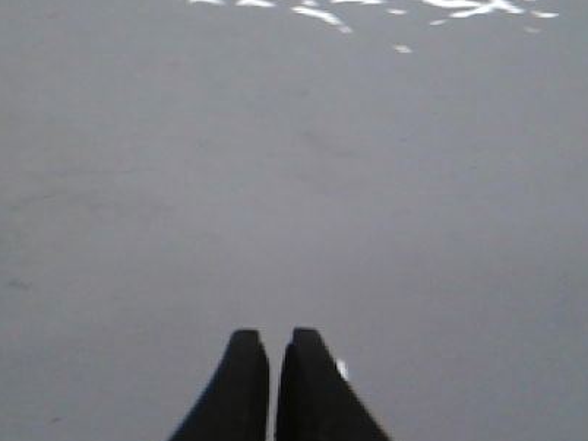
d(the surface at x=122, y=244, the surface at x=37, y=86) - 0.048 m
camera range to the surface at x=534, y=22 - 0.215 m
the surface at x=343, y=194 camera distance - 0.199 m
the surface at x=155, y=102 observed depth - 0.194 m
